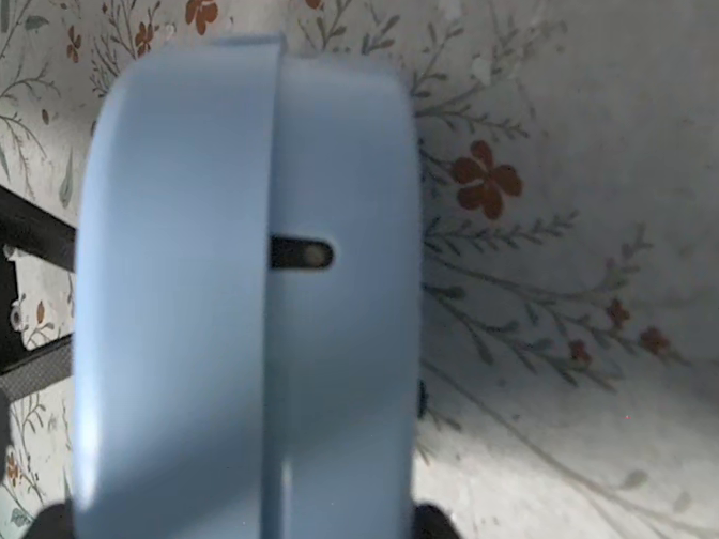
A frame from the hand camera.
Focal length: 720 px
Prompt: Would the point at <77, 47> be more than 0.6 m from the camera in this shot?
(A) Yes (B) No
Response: (B) No

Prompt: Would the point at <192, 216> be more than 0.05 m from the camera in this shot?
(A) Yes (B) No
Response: (A) Yes

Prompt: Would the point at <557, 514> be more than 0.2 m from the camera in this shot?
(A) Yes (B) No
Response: (B) No

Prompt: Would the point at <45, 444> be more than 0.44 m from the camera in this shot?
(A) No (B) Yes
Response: (A) No

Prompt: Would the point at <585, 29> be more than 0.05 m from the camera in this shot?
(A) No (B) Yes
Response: (B) Yes

